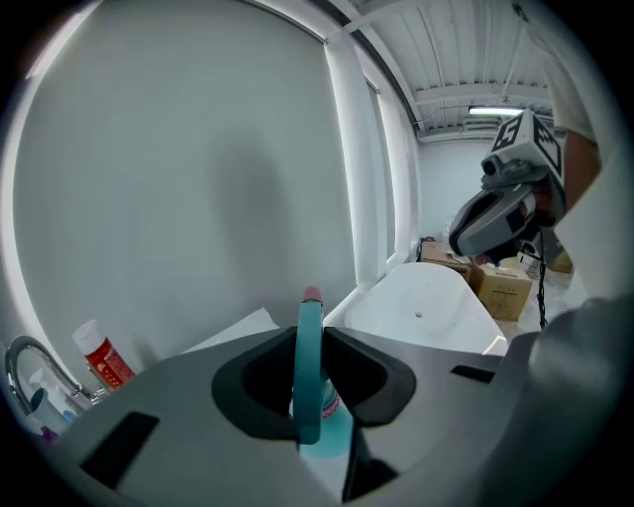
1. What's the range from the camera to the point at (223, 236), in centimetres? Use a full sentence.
In camera coordinates, the point at (223, 236) has a depth of 45 centimetres.
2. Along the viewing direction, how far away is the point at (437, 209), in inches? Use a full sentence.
The distance between the lens and the point at (437, 209) is 104 inches.
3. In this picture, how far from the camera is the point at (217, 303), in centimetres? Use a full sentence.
The point at (217, 303) has a depth from the camera of 44 centimetres.
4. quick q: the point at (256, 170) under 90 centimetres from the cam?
yes
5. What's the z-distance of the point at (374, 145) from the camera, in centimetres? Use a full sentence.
The point at (374, 145) has a depth from the camera of 84 centimetres.
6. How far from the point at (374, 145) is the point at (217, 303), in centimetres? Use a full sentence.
The real-world distance between the point at (217, 303) and the point at (374, 145) is approximately 123 centimetres.
